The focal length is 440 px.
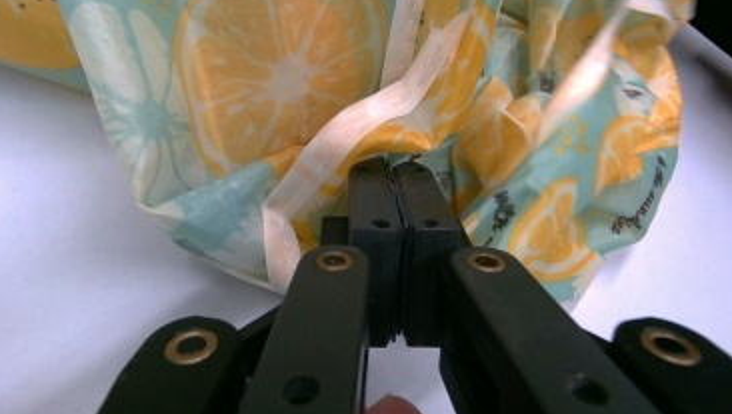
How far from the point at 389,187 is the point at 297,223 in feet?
0.078

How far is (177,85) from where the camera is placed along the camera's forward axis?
0.322ft

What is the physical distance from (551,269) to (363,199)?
0.215ft

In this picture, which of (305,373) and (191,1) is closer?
(305,373)

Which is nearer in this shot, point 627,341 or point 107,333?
point 627,341

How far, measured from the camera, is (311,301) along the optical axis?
0.065 meters

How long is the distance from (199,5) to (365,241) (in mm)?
65

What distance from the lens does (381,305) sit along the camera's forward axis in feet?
0.281

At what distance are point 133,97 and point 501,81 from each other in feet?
0.313

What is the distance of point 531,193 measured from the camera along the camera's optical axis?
4.41 inches

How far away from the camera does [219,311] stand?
0.137 m

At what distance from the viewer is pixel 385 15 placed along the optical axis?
10.2 centimetres

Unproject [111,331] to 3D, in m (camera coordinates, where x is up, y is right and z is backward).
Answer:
(-0.038, -0.077, -0.130)

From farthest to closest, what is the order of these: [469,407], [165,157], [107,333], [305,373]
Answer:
[107,333] → [165,157] → [469,407] → [305,373]

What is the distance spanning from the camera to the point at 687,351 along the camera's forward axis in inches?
2.39

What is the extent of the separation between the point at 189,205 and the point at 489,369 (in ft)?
0.227

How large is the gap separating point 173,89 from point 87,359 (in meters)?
0.085

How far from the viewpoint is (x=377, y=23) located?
10.3 centimetres

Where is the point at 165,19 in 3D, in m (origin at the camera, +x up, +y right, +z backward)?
(0.041, -0.044, -0.093)

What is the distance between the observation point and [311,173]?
100 mm

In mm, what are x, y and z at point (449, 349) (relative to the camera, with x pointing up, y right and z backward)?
(-26, 15, -82)

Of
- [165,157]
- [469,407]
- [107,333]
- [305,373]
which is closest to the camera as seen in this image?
[305,373]

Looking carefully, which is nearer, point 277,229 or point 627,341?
point 627,341
